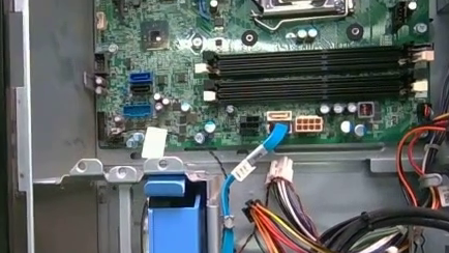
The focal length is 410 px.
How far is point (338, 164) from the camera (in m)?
0.312
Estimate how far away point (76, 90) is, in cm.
29.8
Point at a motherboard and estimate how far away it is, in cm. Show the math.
Location: (242, 25)
Opposite edges: (96, 33), (428, 33)
Apparent span = 428 - 96 = 332 px
True span ~ 24.9 cm
Depth = focal length * true span / apparent span = 410 * 24.9 / 332 = 30.8 cm
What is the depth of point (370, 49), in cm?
29.3
